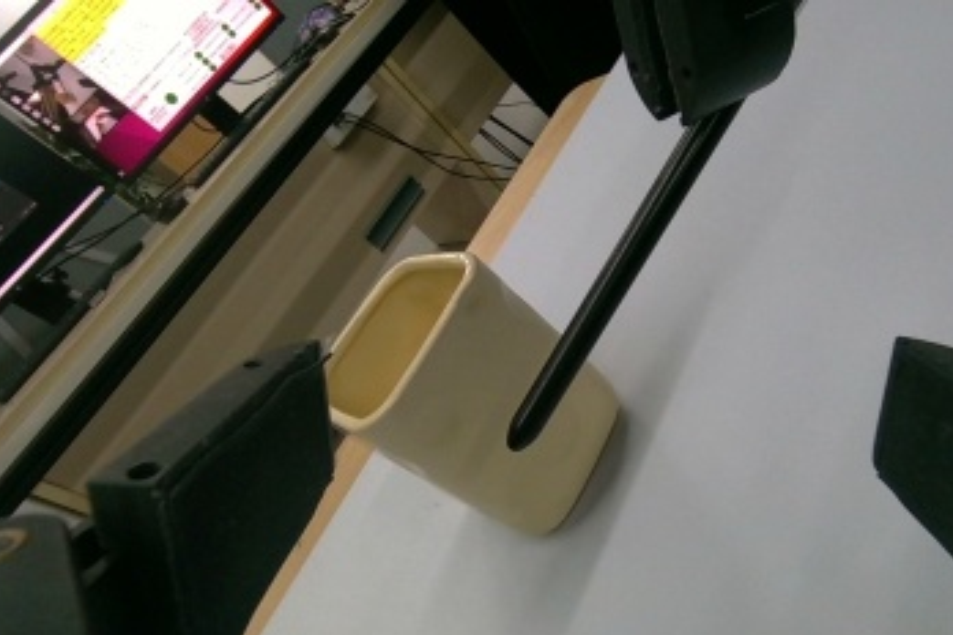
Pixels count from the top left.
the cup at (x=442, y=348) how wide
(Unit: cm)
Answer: Around 7.8 cm
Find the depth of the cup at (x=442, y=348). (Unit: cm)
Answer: Around 21.5 cm
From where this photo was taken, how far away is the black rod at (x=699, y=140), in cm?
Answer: Around 12.4 cm
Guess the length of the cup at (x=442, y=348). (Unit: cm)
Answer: Around 12.7 cm
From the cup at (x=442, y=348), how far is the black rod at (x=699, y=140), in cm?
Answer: Around 12.3 cm
